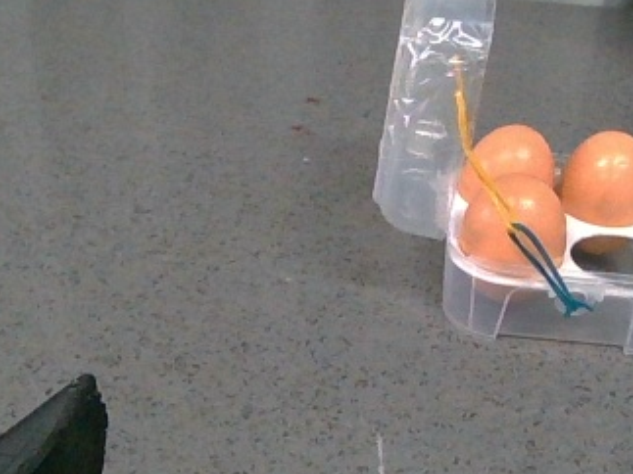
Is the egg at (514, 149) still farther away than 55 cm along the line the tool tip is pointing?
no
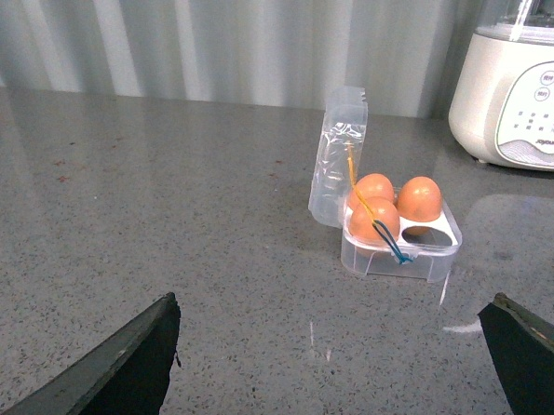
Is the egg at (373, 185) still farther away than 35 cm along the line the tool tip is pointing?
no
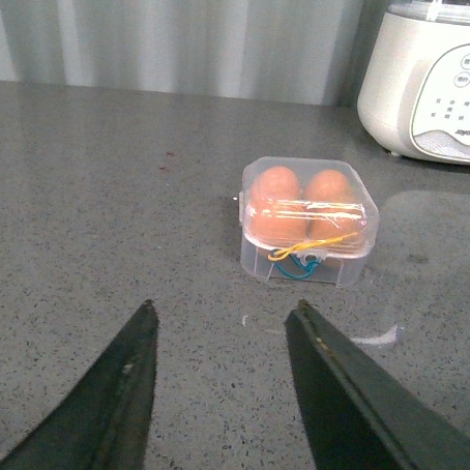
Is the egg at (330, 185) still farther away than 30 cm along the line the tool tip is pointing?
no
